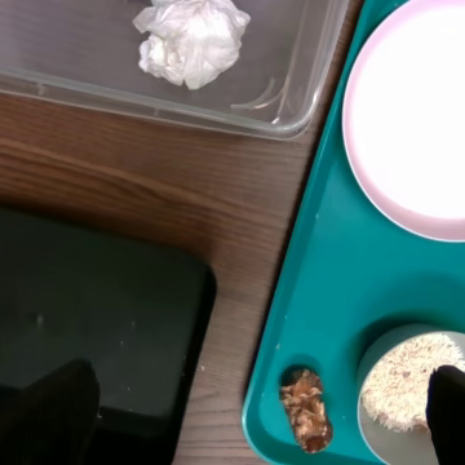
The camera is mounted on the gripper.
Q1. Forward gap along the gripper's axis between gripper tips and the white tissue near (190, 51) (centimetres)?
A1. 23.2 cm.

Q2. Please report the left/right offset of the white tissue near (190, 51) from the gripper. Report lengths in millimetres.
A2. 49 mm left.

